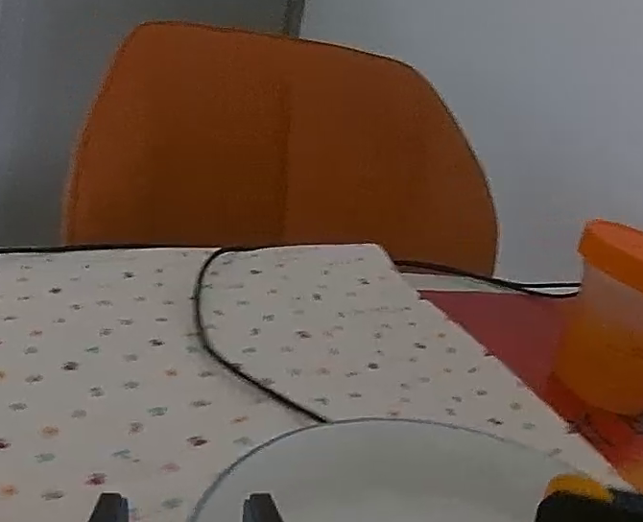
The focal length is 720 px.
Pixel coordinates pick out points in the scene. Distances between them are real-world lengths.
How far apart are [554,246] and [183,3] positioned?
101.5cm

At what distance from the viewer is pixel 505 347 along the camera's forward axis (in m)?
0.508

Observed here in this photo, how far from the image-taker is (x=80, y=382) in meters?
0.330

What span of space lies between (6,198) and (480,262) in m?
1.196

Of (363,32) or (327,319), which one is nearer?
(327,319)

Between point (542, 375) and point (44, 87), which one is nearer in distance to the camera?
point (542, 375)

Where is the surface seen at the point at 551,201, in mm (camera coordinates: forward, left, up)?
(1075, -359, 98)

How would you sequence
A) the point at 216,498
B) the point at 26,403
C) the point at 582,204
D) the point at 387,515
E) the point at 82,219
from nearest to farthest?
the point at 216,498 → the point at 387,515 → the point at 26,403 → the point at 82,219 → the point at 582,204

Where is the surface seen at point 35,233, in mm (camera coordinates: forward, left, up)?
(1612, 676, 75)

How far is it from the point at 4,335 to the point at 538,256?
2.966 ft

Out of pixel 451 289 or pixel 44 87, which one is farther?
pixel 44 87

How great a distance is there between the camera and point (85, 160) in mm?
595

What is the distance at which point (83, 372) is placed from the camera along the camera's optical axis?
33.8cm

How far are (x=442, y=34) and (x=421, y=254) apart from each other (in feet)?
2.174

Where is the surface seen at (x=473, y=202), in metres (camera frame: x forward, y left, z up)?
(0.780, -0.169, 0.066)

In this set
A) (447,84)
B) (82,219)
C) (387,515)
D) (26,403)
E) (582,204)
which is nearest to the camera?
(387,515)

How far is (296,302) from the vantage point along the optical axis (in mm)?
465

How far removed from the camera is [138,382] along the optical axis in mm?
343

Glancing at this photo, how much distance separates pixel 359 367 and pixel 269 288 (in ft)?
0.312

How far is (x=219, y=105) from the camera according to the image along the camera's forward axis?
69.8cm

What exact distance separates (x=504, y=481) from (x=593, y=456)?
11.3 cm

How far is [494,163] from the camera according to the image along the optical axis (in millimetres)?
1180

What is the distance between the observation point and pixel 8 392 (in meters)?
0.306
